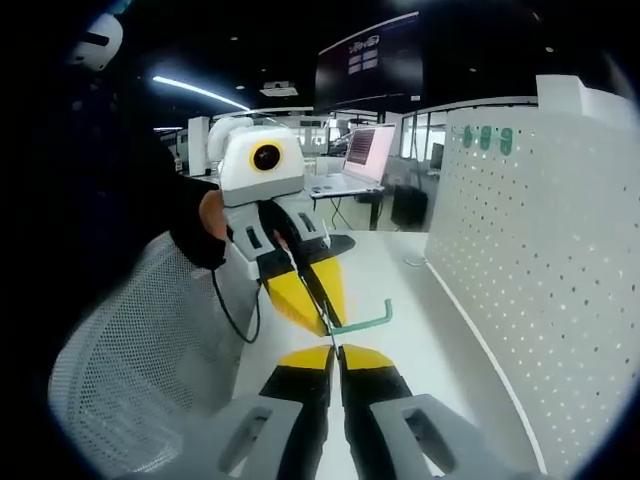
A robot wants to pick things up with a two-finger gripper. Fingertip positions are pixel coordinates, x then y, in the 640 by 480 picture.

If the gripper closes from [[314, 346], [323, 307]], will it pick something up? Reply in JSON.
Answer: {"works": false, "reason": "finger_hits_object"}

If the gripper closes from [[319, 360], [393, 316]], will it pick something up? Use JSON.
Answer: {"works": true}

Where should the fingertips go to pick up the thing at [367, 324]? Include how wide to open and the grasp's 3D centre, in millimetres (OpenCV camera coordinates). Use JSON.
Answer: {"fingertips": [[360, 362], [362, 317]], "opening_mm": 49, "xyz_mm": [23, 75, 161]}

